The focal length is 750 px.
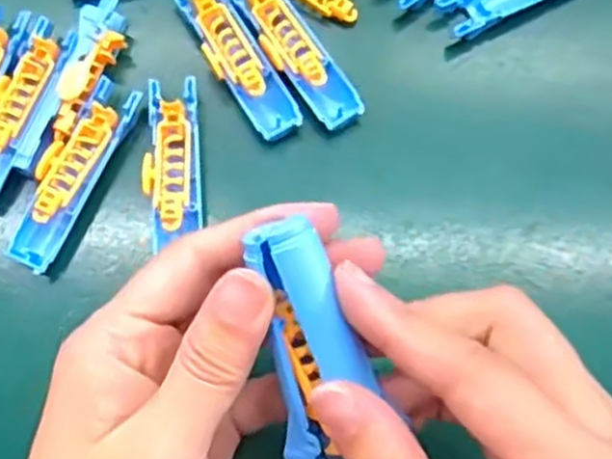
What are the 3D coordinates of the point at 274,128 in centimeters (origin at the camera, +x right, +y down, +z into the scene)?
(-1.2, -3.9, 28.6)

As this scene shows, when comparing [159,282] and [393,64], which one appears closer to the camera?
[159,282]

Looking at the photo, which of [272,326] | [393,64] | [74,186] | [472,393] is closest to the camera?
[472,393]

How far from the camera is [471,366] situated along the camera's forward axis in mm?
182

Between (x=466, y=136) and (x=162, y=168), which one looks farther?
(x=466, y=136)

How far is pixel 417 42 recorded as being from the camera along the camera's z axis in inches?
12.51

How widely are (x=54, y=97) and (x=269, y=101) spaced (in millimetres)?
82

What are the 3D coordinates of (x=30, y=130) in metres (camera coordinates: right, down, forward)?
(-0.104, -0.037, 0.277)

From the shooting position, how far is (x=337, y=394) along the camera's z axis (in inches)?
7.62

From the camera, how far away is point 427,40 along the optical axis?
1.042 ft

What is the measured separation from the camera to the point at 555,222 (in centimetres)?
33.3

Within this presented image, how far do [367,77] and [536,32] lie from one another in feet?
0.246

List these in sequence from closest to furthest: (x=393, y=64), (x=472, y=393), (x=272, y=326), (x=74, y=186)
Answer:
(x=472, y=393) → (x=272, y=326) → (x=74, y=186) → (x=393, y=64)

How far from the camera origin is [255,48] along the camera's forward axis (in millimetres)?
290

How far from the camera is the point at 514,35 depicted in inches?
12.58

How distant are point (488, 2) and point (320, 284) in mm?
166

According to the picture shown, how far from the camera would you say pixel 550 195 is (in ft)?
1.085

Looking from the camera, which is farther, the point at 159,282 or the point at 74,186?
the point at 74,186

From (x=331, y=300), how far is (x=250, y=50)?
13.0cm

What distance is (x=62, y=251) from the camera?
279mm

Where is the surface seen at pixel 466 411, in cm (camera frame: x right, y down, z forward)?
(3.8, 4.3, 18.2)

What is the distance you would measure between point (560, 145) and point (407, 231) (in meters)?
0.077

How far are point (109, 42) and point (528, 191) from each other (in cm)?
18.8
